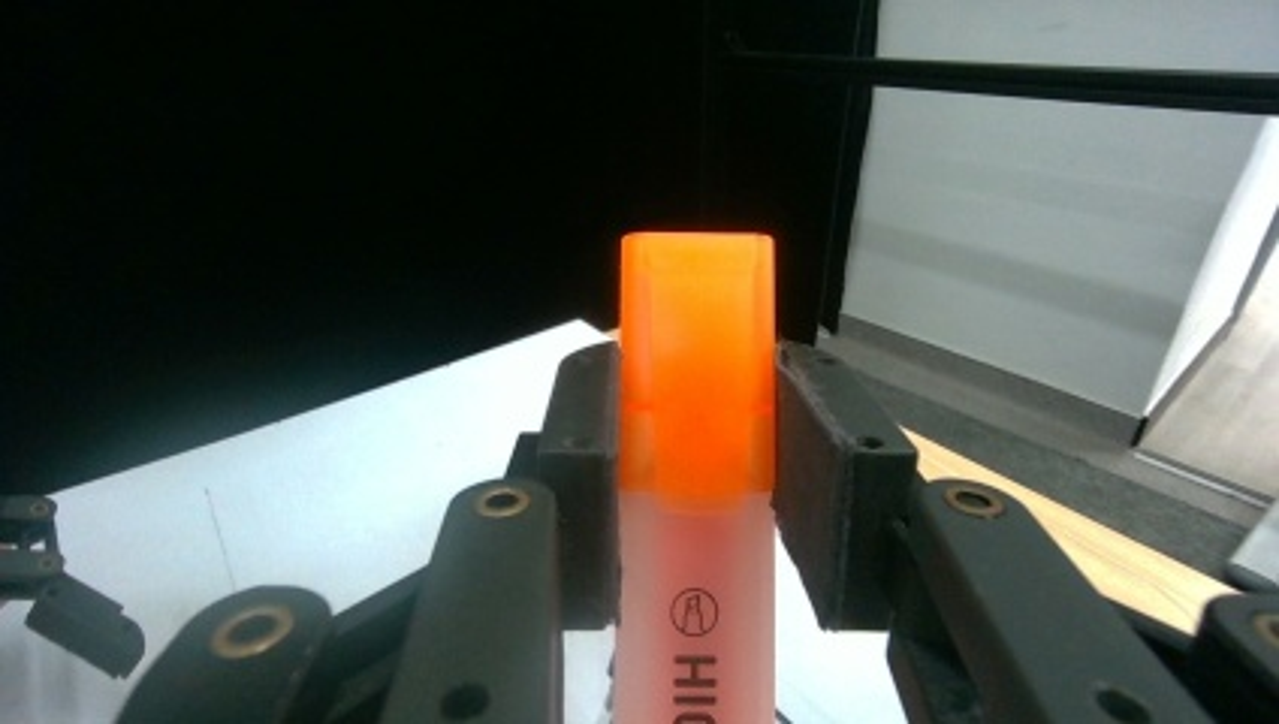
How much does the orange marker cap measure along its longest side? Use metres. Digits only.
0.041
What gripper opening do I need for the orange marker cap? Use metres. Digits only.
0.023
